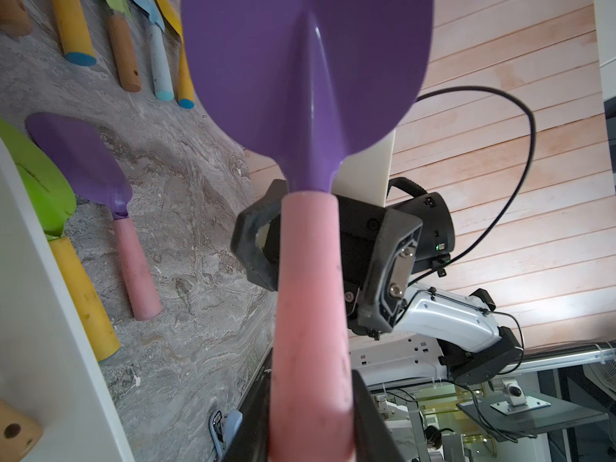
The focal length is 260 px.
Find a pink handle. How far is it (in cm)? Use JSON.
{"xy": [311, 401], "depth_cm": 6.6}
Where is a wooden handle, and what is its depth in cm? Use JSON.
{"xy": [11, 430], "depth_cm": 15.0}
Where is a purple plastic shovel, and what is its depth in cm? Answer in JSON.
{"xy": [65, 137], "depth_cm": 23.2}
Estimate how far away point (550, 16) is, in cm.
60.2
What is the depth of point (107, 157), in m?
0.26
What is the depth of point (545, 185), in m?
0.66
